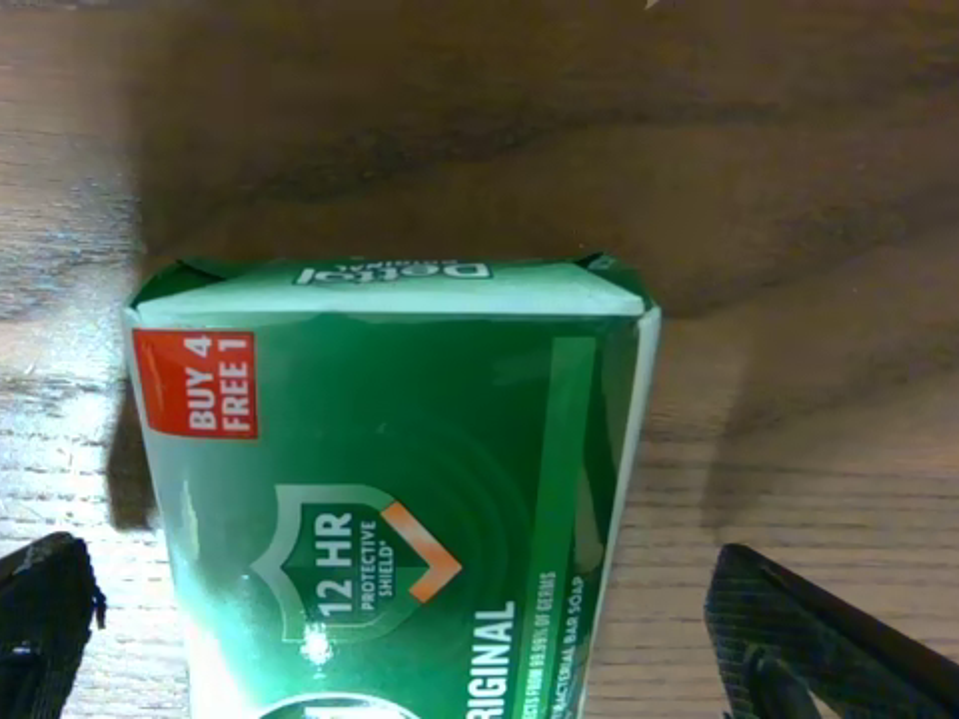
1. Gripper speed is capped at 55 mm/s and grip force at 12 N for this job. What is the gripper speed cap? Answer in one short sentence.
The gripper speed is capped at 55 mm/s.
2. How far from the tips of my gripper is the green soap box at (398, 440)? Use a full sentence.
The separation between the fingertips and the green soap box at (398, 440) measures 3.8 centimetres.
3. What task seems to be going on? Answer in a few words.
Grasping or placing a soap box
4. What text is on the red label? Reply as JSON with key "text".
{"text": "BUY 4 FREE 1"}
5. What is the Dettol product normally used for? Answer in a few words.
Washing hands and body
